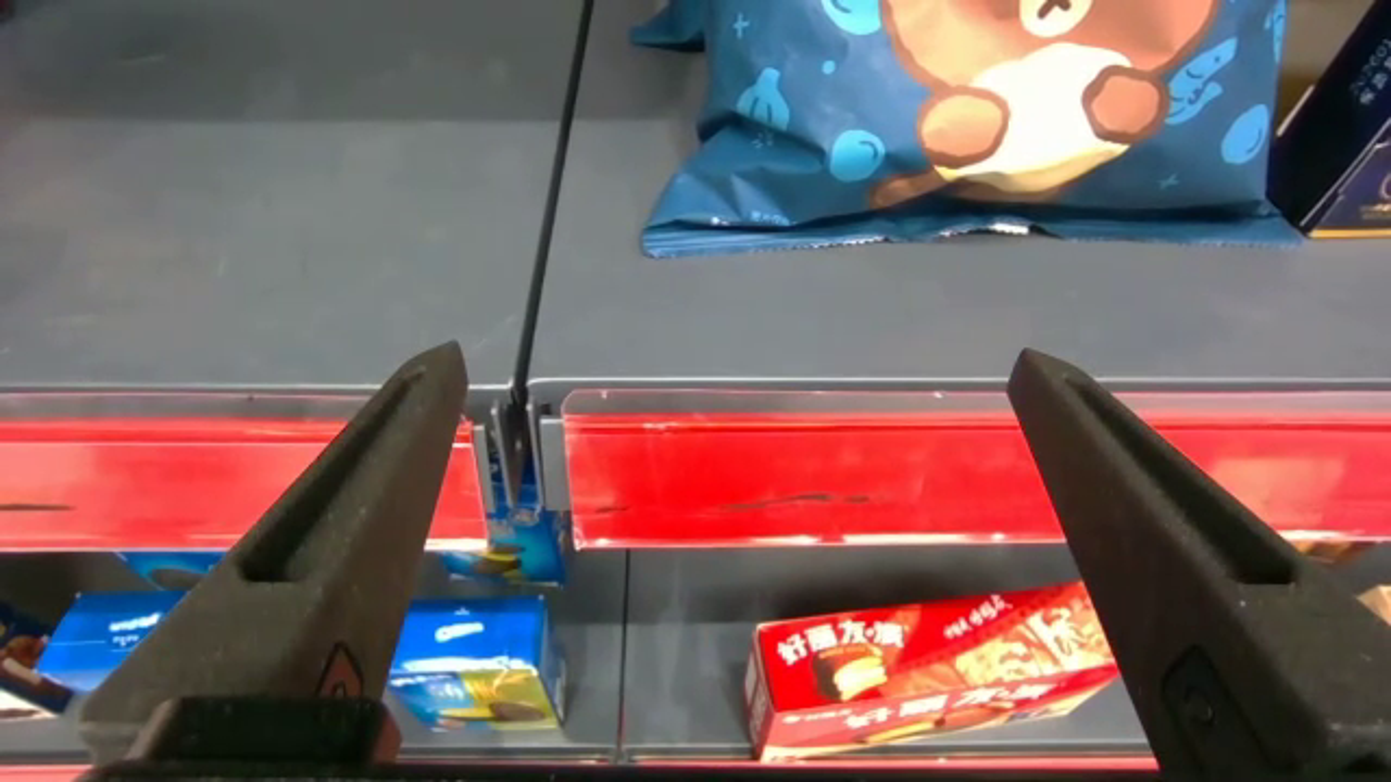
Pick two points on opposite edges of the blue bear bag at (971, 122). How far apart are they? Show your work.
True size ≈ 16.7 cm
Edges: (698, 127), (1271, 117)
Size in pixels = √((1271 - 698)² + (127 - 117)²) = 573 px
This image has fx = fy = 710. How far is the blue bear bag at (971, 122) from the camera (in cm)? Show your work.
Depth = focal length · true size / size in pixels = 710 · 16.7 / 573 = 20.7 cm
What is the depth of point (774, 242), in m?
0.23
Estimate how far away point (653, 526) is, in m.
0.20
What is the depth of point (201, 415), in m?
0.19
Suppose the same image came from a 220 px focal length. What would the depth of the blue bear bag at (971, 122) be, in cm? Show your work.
Depth = focal length · true size / size in pixels = 220 · 16.7 / 573 = 6.4 cm
